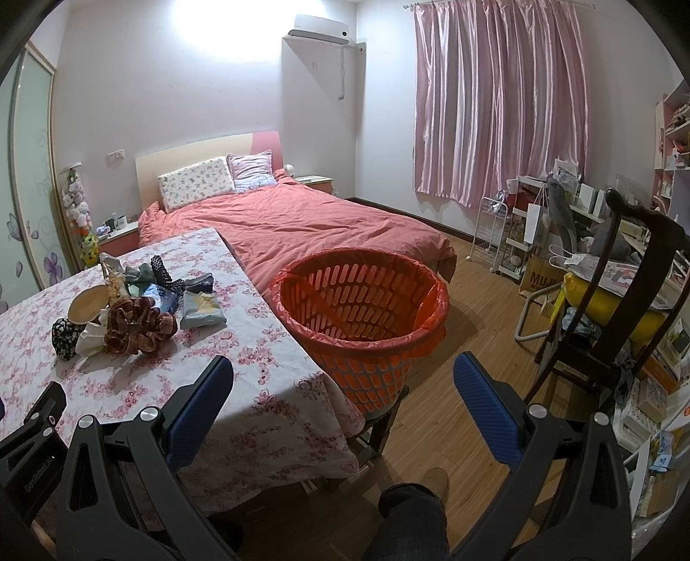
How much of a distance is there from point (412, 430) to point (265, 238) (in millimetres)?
1077

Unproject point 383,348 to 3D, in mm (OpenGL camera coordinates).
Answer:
(45, -79, -304)

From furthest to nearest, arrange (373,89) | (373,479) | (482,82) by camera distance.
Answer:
1. (373,89)
2. (482,82)
3. (373,479)

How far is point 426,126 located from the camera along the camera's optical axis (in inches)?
89.67

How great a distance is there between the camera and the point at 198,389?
0.078m

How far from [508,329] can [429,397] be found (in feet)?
2.340

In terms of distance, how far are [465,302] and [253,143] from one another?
7.639ft

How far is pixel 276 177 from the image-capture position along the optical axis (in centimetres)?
242.0

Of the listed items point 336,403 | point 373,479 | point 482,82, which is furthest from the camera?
point 482,82

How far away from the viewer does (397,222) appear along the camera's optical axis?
1.386 metres

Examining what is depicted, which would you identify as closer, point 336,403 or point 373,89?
point 336,403

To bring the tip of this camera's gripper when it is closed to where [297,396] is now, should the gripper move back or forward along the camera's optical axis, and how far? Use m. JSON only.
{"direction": "forward", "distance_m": 0.115}

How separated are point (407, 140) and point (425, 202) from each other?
71.7 cm

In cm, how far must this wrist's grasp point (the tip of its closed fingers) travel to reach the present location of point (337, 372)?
22.8

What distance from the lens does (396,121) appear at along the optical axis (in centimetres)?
257.1

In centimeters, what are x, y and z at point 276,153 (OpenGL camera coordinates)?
(-69.8, 129.3, -242.6)

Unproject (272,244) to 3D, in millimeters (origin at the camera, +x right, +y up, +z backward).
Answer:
(-327, 164, -1170)

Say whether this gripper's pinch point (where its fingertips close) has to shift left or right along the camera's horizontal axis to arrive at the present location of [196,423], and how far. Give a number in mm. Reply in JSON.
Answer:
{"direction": "left", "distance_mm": 51}

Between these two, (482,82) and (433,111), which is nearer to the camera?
(482,82)

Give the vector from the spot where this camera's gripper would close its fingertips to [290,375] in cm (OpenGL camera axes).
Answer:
(-5.6, -5.9, -12.4)

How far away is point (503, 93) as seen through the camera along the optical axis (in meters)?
1.509

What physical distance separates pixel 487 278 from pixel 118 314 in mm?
2099

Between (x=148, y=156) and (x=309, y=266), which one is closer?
(x=309, y=266)

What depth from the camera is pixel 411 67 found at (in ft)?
6.956

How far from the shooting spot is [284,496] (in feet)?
2.137

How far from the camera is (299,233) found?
1310mm

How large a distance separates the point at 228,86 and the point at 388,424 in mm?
2860
